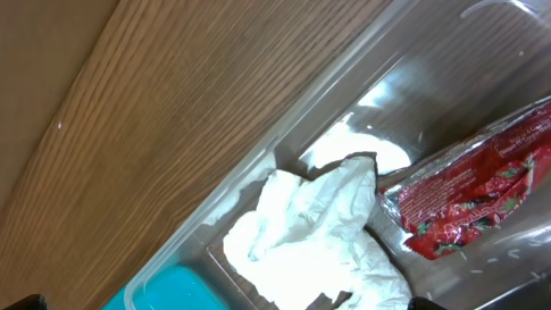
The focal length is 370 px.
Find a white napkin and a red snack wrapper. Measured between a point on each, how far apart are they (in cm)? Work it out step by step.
White napkin: at (300, 249), depth ≈ 26.0 cm
Red snack wrapper: at (469, 186), depth ≈ 21.1 cm
Offset in the image plane ≈ 9.9 cm
Depth offset = 26.0 − 21.1 = 4.9 cm
Straight-line distance = √(offset in the image plane² + depth offset²) = √(9.9² + 4.9²) = 11.0 cm
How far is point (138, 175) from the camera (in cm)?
34.8
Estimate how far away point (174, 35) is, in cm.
30.1
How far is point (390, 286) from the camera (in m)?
0.250
